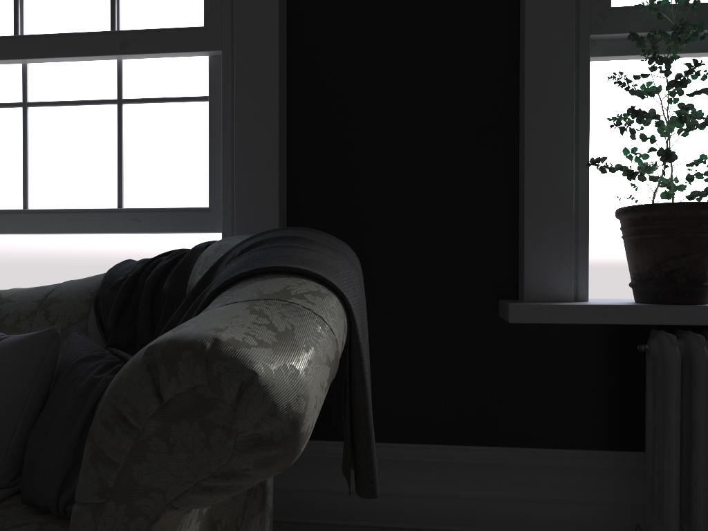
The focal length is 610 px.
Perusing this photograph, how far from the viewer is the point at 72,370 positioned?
1.59m

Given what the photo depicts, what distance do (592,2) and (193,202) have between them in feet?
5.65

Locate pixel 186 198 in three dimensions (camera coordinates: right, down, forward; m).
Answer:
(-0.70, -0.33, 2.55)

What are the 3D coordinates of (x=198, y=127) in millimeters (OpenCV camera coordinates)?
(-642, -621, 2535)

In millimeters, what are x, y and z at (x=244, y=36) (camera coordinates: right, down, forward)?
(-428, -940, 2394)

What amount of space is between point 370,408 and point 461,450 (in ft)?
4.59

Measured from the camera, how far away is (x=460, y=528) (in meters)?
2.41

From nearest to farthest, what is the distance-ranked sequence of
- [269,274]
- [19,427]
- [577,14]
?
[269,274] → [19,427] → [577,14]

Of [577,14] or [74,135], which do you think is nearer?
[577,14]

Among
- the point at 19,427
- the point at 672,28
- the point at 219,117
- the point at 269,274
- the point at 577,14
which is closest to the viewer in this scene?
the point at 269,274

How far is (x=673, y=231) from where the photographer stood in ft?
6.72

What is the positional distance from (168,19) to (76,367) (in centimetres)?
156

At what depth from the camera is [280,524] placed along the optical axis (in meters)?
2.48

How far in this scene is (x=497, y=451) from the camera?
7.97ft

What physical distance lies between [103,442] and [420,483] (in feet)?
5.94

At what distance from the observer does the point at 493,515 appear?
240 cm

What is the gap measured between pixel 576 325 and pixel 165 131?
1842mm

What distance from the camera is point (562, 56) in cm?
225

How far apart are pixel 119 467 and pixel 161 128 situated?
1.98 metres

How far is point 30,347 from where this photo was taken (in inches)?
61.3

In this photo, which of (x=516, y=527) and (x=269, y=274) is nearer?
(x=269, y=274)

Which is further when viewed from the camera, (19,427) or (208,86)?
(208,86)

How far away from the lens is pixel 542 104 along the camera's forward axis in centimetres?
226
